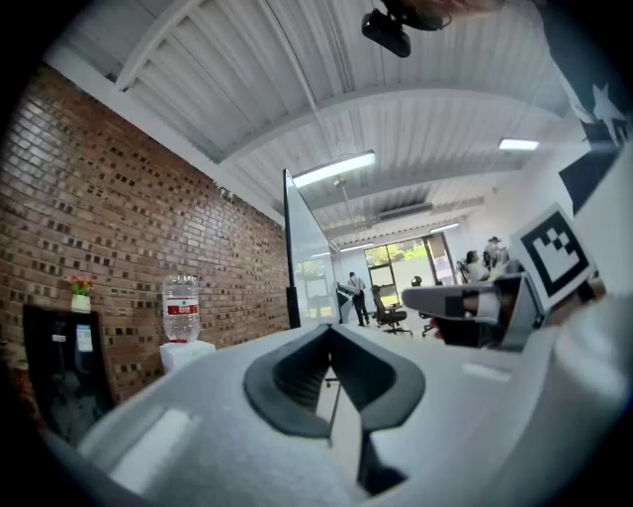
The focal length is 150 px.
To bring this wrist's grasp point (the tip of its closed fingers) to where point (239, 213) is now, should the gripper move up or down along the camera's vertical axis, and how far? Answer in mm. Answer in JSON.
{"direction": "up", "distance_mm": 470}

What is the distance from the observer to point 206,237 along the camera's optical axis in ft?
3.524

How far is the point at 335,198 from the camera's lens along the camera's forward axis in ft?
7.706

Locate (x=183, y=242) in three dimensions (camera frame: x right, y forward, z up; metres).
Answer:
(-0.994, 0.870, 0.066)

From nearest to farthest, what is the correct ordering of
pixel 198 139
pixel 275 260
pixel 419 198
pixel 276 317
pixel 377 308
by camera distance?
1. pixel 198 139
2. pixel 276 317
3. pixel 275 260
4. pixel 377 308
5. pixel 419 198

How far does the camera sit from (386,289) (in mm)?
3858

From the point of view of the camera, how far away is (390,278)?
3809 mm

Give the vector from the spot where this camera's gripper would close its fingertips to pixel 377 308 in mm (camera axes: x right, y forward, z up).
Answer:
(948, 2156, -890)

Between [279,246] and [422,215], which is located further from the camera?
[422,215]

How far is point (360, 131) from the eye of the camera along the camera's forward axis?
1.322 m

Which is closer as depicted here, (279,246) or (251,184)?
(251,184)

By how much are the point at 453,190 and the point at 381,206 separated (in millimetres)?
1668

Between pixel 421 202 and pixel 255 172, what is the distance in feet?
10.636

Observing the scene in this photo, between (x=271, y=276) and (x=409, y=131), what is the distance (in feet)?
8.023

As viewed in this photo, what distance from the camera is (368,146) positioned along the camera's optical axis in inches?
59.52

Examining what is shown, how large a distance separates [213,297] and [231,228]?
69.8 centimetres

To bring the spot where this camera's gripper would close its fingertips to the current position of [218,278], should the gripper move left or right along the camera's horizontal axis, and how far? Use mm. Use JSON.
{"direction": "left", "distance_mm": 863}

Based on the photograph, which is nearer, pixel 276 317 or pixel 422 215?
pixel 276 317

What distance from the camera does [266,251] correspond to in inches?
72.90

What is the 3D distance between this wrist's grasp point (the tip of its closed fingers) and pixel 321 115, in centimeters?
147.9

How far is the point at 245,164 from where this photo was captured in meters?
1.527

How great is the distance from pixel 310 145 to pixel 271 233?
1237 mm

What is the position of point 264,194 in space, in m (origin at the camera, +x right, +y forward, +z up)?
(-0.808, 2.062, 0.839)

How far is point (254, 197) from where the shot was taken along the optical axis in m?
1.815

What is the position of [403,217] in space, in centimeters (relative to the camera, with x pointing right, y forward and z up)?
(168.3, 272.2, 67.6)

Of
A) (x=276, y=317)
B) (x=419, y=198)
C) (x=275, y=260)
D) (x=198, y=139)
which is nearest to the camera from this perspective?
(x=198, y=139)

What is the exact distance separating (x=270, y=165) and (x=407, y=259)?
4008 mm
